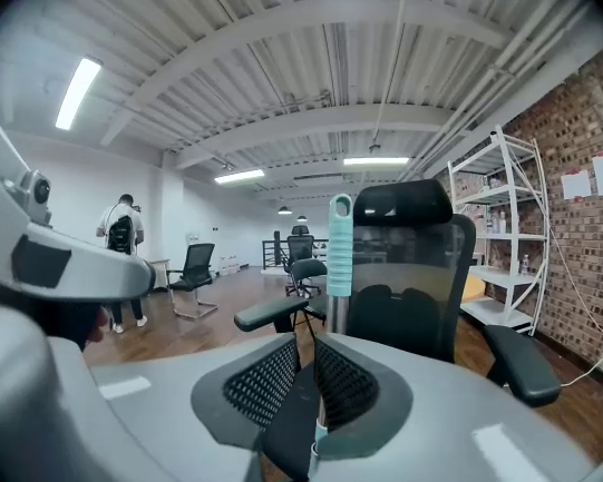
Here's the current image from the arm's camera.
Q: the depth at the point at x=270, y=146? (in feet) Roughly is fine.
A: 11ft.
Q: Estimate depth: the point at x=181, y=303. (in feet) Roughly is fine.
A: 8ft.
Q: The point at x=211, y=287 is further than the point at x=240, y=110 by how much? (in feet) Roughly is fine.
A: 4ft.
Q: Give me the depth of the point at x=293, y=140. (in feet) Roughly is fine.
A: 10ft.
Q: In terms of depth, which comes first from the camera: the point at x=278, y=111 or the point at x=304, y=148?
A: The point at x=278, y=111.
